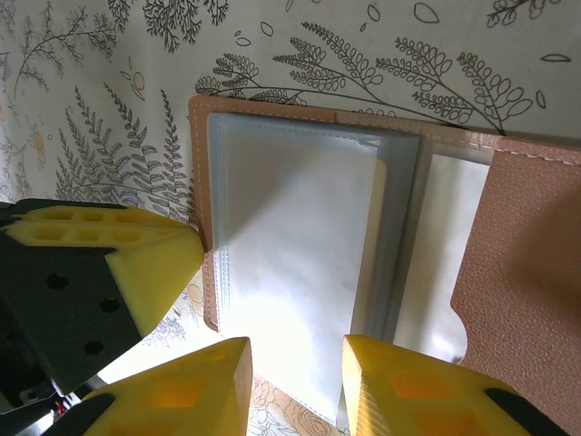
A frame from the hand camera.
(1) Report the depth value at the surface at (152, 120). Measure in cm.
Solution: 15.3
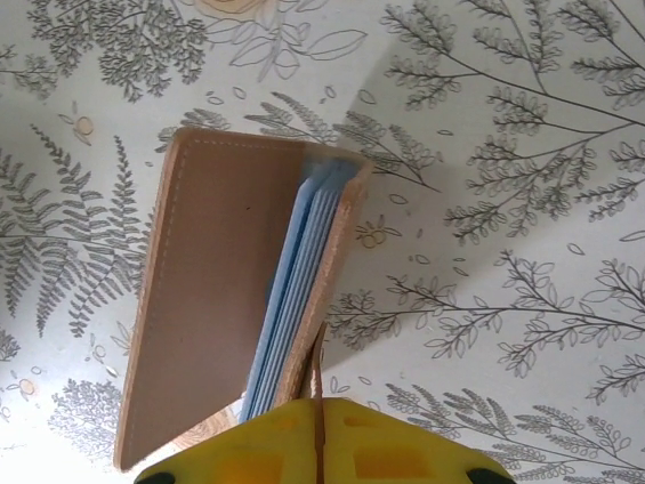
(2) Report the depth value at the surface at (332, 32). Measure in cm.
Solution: 15.3
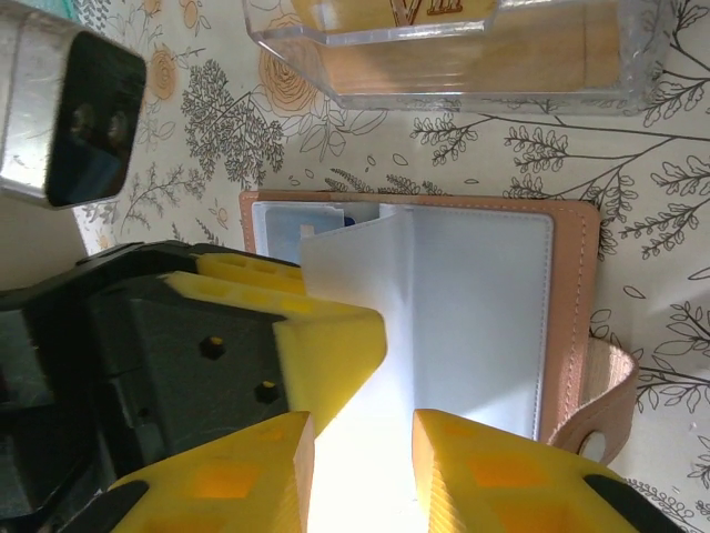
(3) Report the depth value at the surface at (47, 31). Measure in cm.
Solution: 8.3
